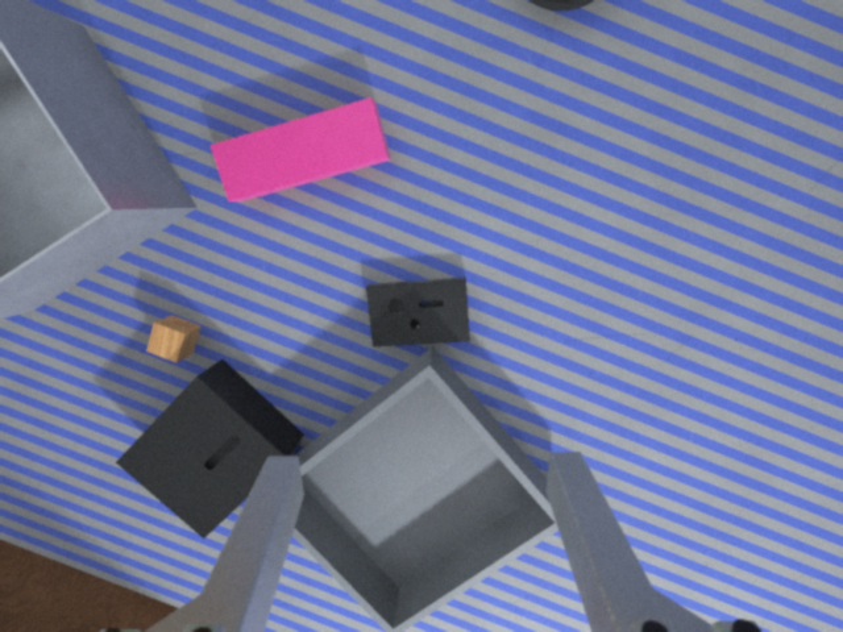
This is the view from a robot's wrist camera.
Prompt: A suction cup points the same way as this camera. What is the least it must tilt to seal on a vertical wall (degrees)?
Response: Roughly 76 deg

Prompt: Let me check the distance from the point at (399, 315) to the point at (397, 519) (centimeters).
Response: Roughly 17 centimeters

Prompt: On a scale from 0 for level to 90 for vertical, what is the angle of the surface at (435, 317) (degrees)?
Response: Roughly 0 deg

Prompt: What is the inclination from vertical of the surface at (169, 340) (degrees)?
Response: Roughly 90 deg

